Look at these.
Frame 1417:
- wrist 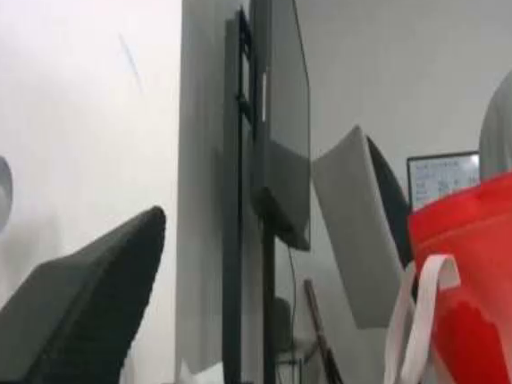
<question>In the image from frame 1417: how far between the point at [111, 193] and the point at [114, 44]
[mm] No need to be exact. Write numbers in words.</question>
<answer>Two hundred seventy-nine millimetres</answer>
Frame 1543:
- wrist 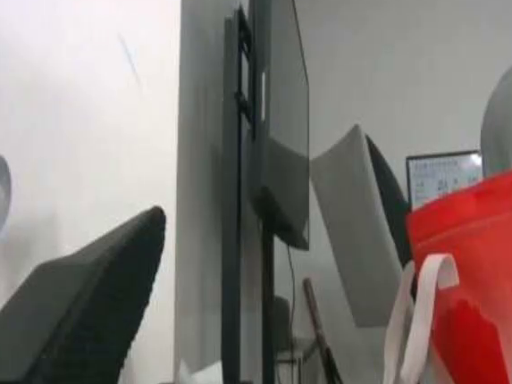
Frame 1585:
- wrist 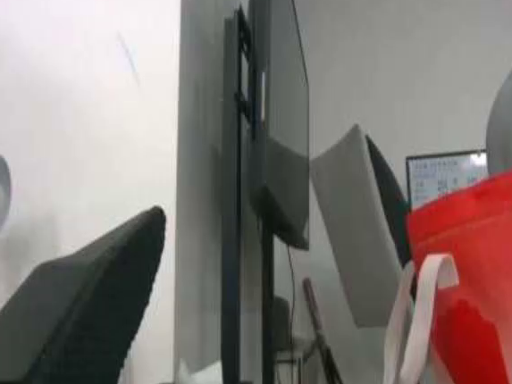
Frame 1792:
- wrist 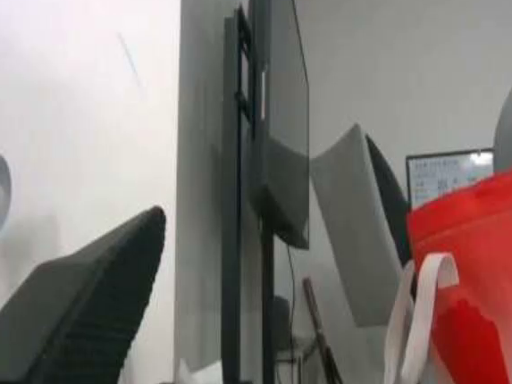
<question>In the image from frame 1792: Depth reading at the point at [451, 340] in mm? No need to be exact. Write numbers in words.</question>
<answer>Three hundred twenty-one millimetres</answer>
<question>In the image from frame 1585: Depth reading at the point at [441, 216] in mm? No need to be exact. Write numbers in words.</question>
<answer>Three hundred thirty-two millimetres</answer>
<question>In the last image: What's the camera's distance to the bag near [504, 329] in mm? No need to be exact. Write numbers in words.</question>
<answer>Two hundred eighty-nine millimetres</answer>
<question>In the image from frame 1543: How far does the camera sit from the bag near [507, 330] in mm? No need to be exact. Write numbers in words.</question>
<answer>Two hundred eighty-nine millimetres</answer>
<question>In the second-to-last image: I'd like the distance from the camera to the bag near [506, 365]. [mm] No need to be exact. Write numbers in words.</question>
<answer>Two hundred eighty-nine millimetres</answer>
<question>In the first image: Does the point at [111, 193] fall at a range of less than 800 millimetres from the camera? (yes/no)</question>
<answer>No</answer>
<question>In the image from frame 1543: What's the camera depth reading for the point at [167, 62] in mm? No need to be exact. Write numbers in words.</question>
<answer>One thousand seventy-eight millimetres</answer>
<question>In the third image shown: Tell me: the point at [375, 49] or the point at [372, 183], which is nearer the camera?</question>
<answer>The point at [372, 183]</answer>
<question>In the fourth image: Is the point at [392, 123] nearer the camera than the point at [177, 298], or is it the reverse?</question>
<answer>The point at [177, 298]</answer>
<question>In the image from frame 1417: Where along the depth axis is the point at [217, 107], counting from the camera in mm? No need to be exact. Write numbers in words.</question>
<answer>One thousand three hundred one millimetres</answer>
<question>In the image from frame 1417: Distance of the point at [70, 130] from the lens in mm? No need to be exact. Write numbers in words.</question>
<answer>One thousand one hundred seven millimetres</answer>
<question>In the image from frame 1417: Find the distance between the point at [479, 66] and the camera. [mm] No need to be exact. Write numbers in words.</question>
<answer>Two thousand eight hundred sixteen millimetres</answer>
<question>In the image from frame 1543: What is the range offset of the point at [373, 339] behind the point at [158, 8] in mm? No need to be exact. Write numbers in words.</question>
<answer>One thousand seven hundred forty-seven millimetres</answer>
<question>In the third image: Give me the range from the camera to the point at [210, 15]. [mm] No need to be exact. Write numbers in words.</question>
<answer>One thousand two hundred eighty-seven millimetres</answer>
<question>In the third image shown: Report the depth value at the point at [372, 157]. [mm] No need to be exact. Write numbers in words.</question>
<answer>One thousand eight hundred nineteen millimetres</answer>
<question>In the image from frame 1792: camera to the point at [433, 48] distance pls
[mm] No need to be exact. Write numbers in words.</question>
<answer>Two thousand nine hundred twenty-two millimetres</answer>
